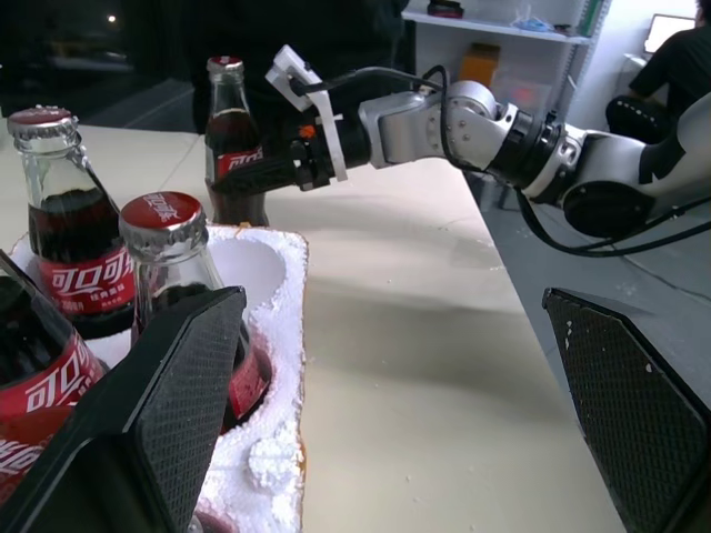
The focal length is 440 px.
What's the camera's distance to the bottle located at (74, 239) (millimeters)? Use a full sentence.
The depth of the bottle located at (74, 239) is 226 millimeters.
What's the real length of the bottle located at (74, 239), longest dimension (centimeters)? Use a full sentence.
The longest measurement of the bottle located at (74, 239) is around 12.1 centimeters.
